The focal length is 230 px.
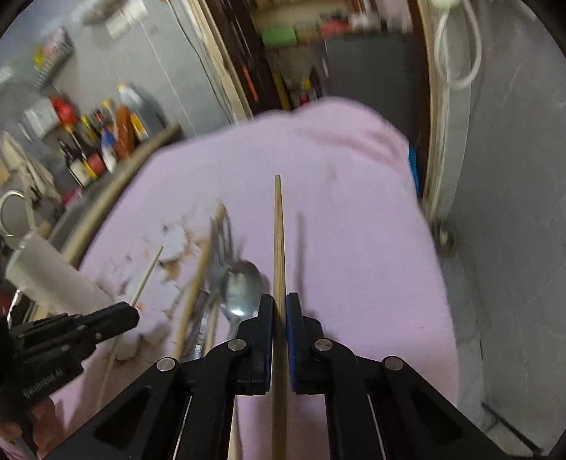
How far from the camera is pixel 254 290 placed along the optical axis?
0.144 meters

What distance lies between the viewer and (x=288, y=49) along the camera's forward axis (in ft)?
4.808

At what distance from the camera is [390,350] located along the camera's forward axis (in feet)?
0.359

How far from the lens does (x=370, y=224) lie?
0.570ft

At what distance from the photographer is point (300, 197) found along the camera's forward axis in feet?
0.730

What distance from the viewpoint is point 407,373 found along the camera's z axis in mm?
57

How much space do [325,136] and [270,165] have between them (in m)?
0.082

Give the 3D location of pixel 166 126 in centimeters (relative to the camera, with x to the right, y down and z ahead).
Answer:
(-43.2, -39.5, 71.7)

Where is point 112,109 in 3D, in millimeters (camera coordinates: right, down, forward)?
(-672, -494, 627)

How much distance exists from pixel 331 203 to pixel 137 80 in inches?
33.79

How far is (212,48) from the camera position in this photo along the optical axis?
0.530 m

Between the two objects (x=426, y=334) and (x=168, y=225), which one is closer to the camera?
(x=426, y=334)

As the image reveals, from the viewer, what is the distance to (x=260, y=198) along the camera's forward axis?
0.244m

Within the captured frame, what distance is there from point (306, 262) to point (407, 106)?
3.852ft

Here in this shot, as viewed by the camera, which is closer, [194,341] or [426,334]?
[426,334]

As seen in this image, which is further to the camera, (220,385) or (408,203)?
(408,203)

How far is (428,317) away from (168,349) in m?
0.194

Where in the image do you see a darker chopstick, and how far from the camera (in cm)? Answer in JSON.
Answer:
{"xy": [278, 234], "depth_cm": 16.4}
